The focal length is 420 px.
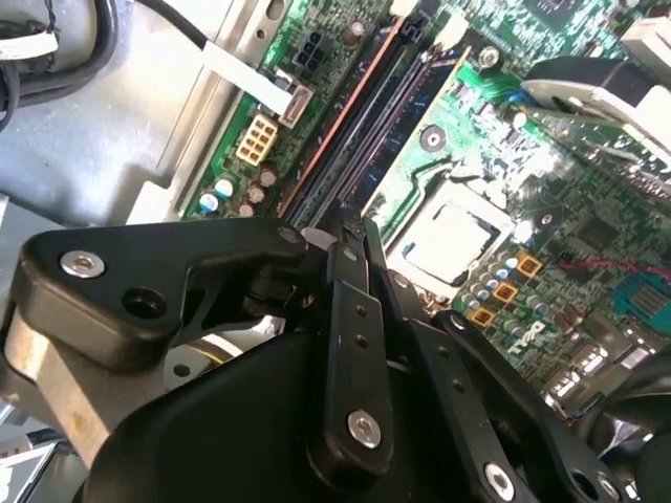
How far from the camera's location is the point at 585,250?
0.724 feet

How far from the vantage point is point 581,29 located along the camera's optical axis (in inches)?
6.75

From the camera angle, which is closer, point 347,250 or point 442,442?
point 442,442

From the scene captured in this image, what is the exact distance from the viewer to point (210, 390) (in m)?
0.065

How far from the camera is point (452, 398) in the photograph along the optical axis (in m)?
0.079

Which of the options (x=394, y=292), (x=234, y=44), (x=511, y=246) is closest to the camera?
(x=394, y=292)

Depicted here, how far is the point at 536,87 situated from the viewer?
0.151 m

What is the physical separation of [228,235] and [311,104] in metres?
0.093

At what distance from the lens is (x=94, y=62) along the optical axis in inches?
6.72

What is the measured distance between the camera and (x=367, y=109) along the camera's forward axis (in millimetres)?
171

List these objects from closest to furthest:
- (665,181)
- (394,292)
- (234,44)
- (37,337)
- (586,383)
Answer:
(37,337), (394,292), (665,181), (234,44), (586,383)

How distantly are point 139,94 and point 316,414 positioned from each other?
175 millimetres

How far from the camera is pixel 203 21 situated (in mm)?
175

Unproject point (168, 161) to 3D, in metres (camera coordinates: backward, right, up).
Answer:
(-0.198, -0.080, 0.043)

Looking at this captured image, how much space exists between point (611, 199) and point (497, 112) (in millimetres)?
80

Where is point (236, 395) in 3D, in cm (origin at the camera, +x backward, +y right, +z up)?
(-6.7, -1.6, -2.3)

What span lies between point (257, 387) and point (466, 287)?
0.171 metres

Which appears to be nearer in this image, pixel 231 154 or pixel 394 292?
pixel 394 292

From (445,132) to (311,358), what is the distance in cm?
13.9

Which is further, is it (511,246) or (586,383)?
(586,383)

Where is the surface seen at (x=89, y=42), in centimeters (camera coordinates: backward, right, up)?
(-17.4, -10.4, 8.8)

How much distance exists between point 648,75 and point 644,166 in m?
0.035

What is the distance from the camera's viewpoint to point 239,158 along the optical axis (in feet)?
0.595
